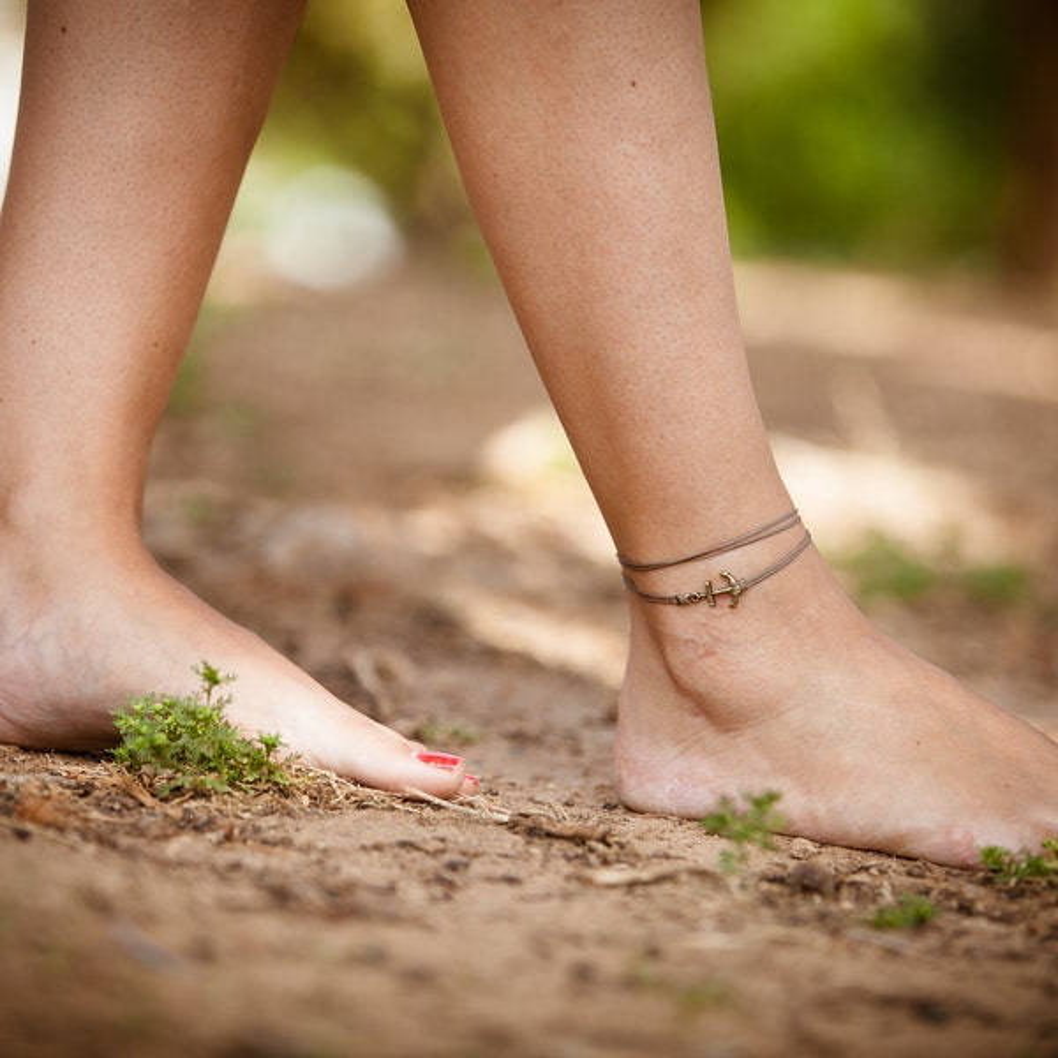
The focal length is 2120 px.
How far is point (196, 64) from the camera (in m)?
0.806
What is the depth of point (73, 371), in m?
0.801
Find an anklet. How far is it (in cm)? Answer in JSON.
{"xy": [716, 591], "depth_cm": 79.0}
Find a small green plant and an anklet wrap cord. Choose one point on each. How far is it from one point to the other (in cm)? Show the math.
Small green plant: at (194, 743), depth ≈ 75.3 cm
Anklet wrap cord: at (730, 579), depth ≈ 78.8 cm
Difference in the image plane ≈ 20.2 cm
Depth difference = 78.8 - 75.3 = 3.5 cm
Total distance = √(difference in the image plane² + depth difference²) = √(20.2² + 3.5²) = 20.5 cm
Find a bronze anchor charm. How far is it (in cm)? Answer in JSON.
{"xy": [715, 591], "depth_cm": 79.0}
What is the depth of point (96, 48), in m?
0.797
